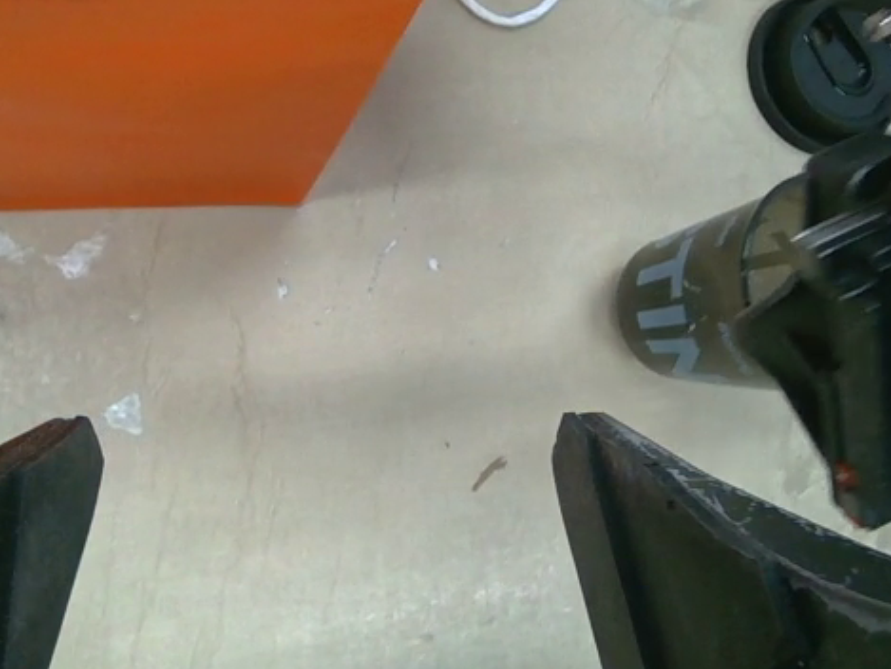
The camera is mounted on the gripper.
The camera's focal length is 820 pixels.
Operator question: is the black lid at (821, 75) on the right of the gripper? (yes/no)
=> Yes.
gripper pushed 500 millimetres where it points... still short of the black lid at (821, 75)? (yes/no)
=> No.
